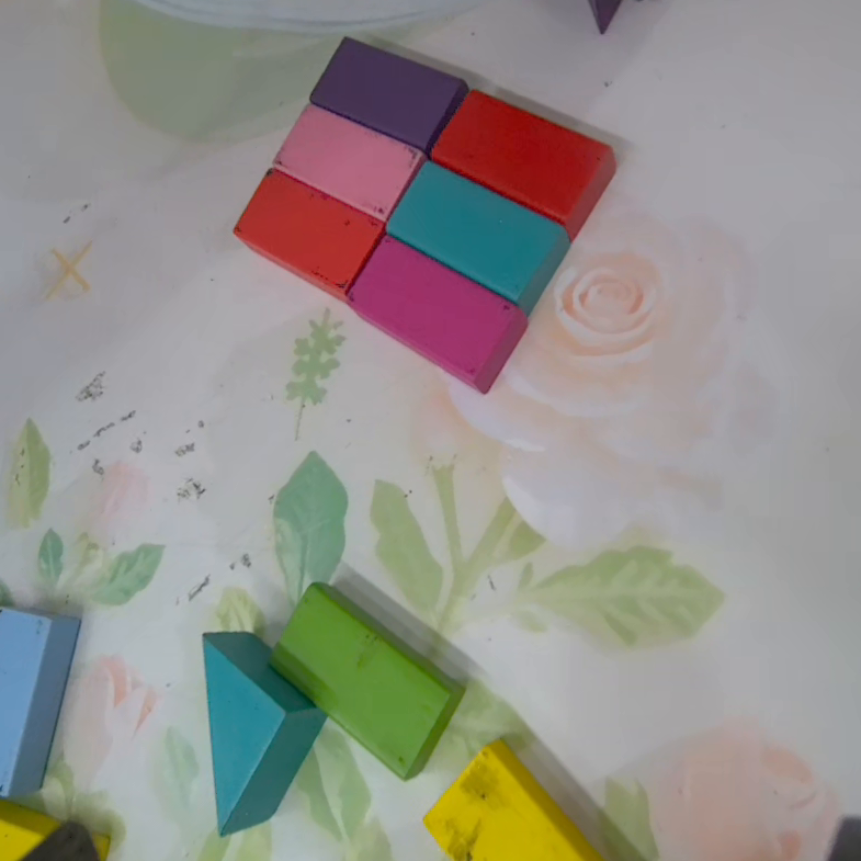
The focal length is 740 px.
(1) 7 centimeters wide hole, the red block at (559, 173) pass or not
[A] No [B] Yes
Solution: B
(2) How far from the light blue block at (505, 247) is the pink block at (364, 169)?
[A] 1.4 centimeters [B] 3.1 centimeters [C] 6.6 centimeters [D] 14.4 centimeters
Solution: C
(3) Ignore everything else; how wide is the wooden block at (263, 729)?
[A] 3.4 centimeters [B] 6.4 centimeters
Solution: A
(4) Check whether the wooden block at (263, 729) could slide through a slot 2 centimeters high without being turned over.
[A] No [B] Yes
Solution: A
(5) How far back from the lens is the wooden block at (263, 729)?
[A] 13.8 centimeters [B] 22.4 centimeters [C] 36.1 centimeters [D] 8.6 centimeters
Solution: B
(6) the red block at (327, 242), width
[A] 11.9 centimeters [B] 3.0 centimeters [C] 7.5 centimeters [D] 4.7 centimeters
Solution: B
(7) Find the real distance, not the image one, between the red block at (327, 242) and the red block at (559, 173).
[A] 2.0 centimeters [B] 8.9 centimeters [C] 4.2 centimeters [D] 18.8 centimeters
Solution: B
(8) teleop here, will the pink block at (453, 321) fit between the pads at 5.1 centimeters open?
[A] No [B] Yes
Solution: B
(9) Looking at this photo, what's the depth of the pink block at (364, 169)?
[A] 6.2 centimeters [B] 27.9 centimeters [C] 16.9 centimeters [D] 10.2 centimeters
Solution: B
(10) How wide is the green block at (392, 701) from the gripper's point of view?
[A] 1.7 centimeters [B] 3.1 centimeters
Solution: B
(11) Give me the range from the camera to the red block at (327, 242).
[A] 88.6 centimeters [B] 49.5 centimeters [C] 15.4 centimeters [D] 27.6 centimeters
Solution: D
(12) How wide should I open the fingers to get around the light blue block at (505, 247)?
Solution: 3.0 centimeters.
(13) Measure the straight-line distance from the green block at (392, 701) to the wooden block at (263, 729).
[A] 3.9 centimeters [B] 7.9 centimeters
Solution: A
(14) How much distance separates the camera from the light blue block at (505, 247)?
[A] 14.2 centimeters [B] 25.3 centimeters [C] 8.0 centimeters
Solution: B
